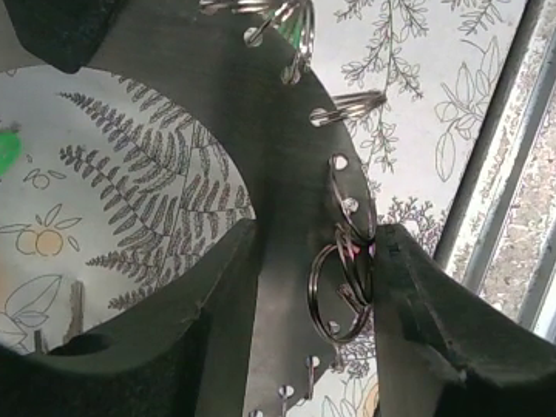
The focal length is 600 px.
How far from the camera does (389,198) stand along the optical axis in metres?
0.250

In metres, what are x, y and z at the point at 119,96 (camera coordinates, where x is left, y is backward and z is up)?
(0.062, -0.239, 0.044)

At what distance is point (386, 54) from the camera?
240mm

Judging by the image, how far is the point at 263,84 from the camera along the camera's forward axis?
13.2cm

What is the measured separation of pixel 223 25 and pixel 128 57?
2.2cm

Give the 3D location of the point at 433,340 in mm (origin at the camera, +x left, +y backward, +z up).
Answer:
(-20, -77, -17)

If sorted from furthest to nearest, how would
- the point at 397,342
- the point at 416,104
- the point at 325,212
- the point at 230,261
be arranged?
the point at 416,104 > the point at 325,212 > the point at 230,261 > the point at 397,342

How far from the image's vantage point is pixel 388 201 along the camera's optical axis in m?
0.250

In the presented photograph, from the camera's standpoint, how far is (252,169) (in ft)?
0.453

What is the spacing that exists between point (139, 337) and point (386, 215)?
0.597 feet

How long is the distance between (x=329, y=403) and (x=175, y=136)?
0.130 metres

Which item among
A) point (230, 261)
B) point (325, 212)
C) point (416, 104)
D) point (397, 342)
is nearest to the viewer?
point (397, 342)

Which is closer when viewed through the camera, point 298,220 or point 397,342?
point 397,342

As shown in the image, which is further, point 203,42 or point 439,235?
point 439,235

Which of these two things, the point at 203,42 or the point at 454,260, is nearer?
the point at 203,42

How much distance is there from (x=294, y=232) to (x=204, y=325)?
0.058 m

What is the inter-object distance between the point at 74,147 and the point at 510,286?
191 mm

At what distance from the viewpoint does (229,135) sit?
136 mm

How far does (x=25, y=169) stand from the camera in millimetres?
241

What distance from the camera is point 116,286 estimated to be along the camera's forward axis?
0.821 ft

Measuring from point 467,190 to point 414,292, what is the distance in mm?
169

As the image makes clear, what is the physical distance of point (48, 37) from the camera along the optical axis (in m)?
0.124

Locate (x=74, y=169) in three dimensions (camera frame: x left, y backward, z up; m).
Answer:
(0.079, -0.242, 0.016)
